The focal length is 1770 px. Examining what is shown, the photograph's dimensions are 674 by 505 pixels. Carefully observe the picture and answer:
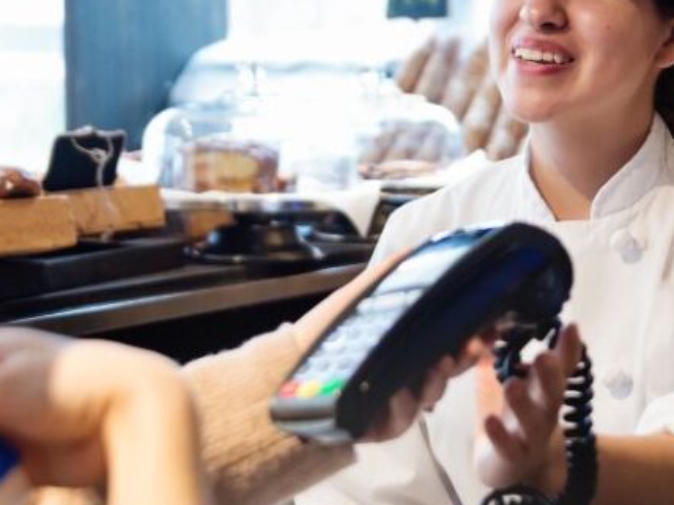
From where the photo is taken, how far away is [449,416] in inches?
71.3

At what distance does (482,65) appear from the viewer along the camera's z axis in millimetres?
3169

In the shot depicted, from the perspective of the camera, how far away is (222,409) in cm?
92

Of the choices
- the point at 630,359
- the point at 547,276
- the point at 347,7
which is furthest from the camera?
the point at 347,7

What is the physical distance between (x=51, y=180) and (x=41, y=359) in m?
1.94

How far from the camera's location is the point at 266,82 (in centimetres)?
316

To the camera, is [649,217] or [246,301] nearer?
[649,217]

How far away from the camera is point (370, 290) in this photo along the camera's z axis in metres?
0.86

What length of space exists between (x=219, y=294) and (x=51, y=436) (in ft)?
5.99

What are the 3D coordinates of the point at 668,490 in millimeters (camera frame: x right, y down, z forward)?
(280, 201, 1480)

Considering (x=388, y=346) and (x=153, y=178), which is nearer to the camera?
(x=388, y=346)

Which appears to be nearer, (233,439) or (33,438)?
(33,438)

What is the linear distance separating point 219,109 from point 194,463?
2.48 meters

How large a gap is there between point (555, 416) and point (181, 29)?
2457mm

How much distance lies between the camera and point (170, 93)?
3595 mm

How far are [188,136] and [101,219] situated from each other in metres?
0.44

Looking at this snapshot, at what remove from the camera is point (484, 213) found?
1930 millimetres

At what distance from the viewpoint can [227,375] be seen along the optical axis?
943 mm

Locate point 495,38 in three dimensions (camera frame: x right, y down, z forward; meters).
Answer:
(0.17, -0.23, 1.86)

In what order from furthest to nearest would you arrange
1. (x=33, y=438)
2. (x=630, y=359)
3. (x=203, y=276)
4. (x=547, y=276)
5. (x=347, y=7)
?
(x=347, y=7) → (x=203, y=276) → (x=630, y=359) → (x=547, y=276) → (x=33, y=438)

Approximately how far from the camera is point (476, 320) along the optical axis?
812 mm

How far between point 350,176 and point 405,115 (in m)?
0.16

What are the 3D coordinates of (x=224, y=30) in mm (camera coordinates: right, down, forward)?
(-236, -468, 3754)
